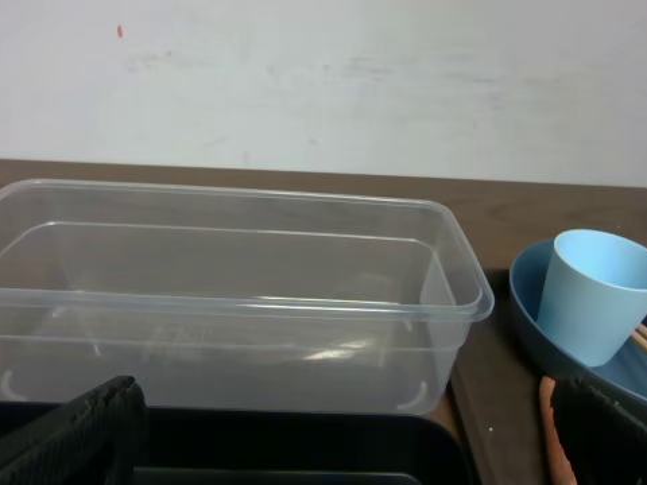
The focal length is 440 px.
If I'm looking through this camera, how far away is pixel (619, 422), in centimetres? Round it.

Approximately 7 centimetres.

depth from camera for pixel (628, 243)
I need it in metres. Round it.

Somewhere near 0.31 metres.

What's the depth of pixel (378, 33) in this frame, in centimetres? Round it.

It's about 52 centimetres away.

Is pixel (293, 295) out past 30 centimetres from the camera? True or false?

true

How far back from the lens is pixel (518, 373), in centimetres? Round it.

Roughly 31 centimetres.

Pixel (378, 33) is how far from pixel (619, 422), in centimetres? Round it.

~54 centimetres

